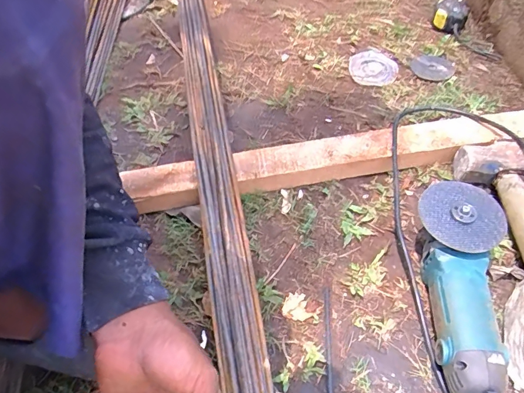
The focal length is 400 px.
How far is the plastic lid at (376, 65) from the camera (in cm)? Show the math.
Edges: (348, 67), (398, 67)
Actual size ~ 9.4 cm
Size in pixels = 398 - 348 = 50 px
Distance = focal length * actual size / size in pixels = 400 * 9.4 / 50 = 75.2 cm
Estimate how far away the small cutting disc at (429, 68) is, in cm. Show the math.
Edges: (409, 64), (455, 71)
Actual size ~ 8.6 cm
Size in pixels = sqrt((455 - 409)**2 + (71 - 64)**2) = 47 px
Distance = focal length * actual size / size in pixels = 400 * 8.6 / 47 = 73.2 cm
